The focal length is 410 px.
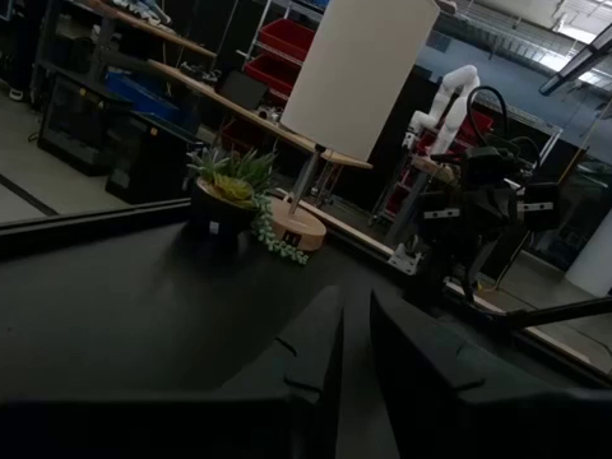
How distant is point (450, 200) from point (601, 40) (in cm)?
386.6

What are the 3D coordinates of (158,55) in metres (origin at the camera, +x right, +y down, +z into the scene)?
(-1.248, -1.477, 3.537)

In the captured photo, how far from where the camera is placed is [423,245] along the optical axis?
850mm

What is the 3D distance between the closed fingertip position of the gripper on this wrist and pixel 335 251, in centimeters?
64.3

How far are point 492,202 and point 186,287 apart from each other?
1.511 feet

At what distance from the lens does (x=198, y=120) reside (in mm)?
3340

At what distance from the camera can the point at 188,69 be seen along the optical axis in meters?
3.422

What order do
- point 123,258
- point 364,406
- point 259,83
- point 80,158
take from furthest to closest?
point 259,83
point 80,158
point 123,258
point 364,406

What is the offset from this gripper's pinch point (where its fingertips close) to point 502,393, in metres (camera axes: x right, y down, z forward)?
(0.014, 0.002, -0.054)

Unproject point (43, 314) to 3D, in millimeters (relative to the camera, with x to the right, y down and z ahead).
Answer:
(-208, 68, 331)

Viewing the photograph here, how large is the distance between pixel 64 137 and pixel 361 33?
278.7 cm

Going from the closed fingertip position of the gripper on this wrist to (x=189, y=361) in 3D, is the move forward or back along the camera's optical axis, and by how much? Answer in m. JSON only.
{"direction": "forward", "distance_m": 0.240}

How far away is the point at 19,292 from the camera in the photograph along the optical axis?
0.340 meters

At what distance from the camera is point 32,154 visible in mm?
2620

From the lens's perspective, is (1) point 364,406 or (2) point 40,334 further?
(1) point 364,406

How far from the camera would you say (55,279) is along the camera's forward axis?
0.373 m

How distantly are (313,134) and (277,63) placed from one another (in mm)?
2959

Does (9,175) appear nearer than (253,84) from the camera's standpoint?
Yes

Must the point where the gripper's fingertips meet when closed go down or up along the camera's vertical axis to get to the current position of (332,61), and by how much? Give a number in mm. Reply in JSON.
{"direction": "up", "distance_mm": 264}

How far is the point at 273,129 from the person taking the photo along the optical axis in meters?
2.921

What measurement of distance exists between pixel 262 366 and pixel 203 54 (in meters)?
3.809

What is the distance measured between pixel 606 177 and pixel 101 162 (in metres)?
4.816

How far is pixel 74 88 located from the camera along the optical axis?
2.684 meters

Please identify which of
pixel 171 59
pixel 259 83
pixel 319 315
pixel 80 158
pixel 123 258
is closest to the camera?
pixel 319 315

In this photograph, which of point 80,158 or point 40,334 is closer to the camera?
point 40,334

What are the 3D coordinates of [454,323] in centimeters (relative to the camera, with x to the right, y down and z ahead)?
(24.8, 15.7, 68.1)

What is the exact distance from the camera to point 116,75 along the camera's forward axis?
319.4 cm
